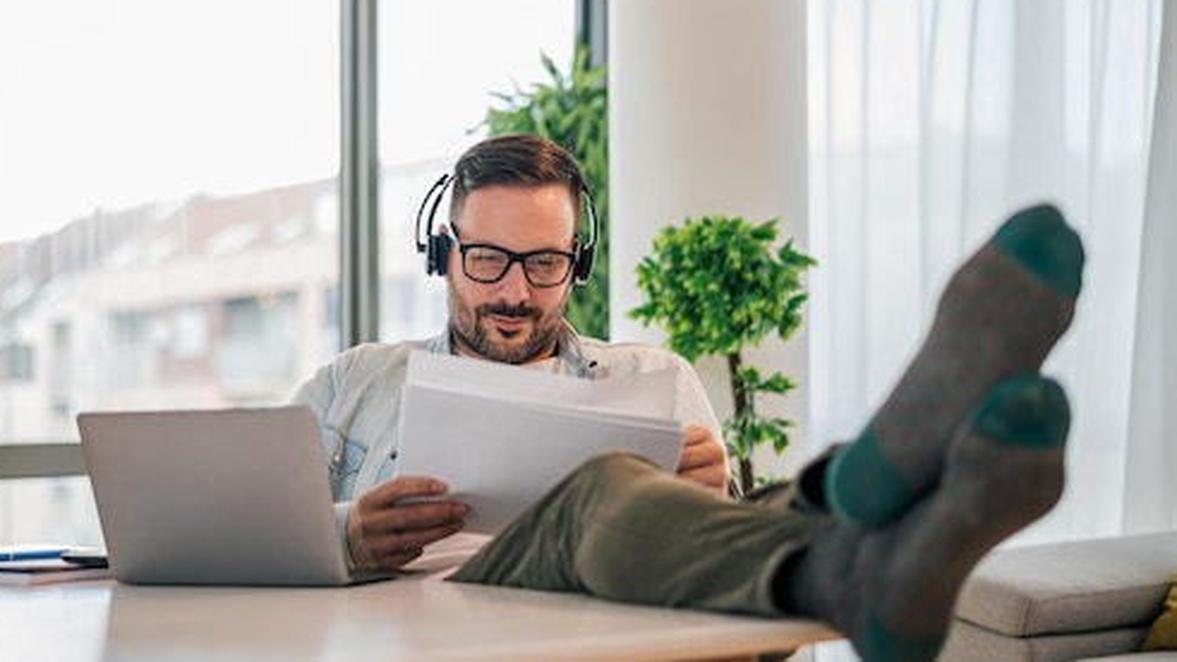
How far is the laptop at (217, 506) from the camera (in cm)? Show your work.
Opposite edges: (94, 502), (333, 496)
Real size ≈ 25.5 cm
Size in pixels = sqrt((333 - 94)^2 + (502 - 496)^2) = 239 px
Focal length ≈ 1950 px
Depth = focal length * real size / size in pixels = 1950 * 25.5 / 239 = 208.1 cm
